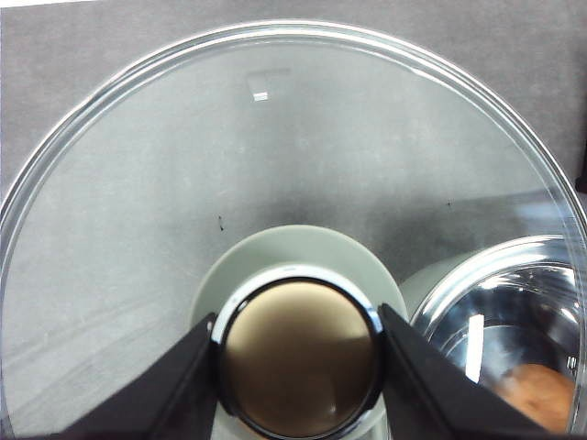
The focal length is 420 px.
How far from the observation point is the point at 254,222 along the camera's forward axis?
1.397 ft

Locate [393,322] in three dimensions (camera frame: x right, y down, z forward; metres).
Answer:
(0.024, 0.028, 0.113)

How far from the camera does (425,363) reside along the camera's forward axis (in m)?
0.09

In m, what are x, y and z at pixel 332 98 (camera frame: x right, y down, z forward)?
(0.030, -0.135, 0.464)

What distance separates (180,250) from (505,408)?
37.6 cm

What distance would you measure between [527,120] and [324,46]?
375 millimetres

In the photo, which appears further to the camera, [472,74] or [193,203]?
[472,74]

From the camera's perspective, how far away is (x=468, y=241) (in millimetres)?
425

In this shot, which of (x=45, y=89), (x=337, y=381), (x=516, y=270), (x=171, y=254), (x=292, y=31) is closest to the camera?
(x=337, y=381)

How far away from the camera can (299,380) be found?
10.2 centimetres

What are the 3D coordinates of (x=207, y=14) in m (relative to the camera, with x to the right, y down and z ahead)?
(-0.115, -0.242, 0.494)

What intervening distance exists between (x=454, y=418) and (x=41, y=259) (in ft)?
1.45

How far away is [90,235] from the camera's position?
41.9 cm

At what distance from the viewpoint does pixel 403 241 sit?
0.42m

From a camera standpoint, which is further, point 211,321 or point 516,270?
point 516,270

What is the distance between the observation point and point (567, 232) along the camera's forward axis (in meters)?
0.17

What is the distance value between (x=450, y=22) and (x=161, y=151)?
0.36m

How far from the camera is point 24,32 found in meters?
0.48

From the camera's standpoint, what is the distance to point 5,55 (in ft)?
1.55

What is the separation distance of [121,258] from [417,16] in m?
0.43

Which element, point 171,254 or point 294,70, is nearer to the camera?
point 171,254

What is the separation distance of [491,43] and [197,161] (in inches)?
14.30

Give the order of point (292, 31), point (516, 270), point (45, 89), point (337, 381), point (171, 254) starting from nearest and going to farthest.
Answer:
point (337, 381) < point (292, 31) < point (516, 270) < point (171, 254) < point (45, 89)
